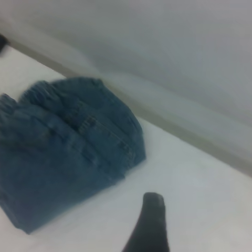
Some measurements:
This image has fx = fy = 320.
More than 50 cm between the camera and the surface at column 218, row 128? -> Yes
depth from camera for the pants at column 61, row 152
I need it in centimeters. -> Approximately 60.9 cm
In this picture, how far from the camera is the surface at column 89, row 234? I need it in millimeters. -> Approximately 564 mm
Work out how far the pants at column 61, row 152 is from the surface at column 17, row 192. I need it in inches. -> Approximately 4.2 in
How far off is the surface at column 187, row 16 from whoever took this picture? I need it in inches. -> Approximately 17.4 in
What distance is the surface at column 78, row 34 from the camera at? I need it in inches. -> Approximately 25.5 in
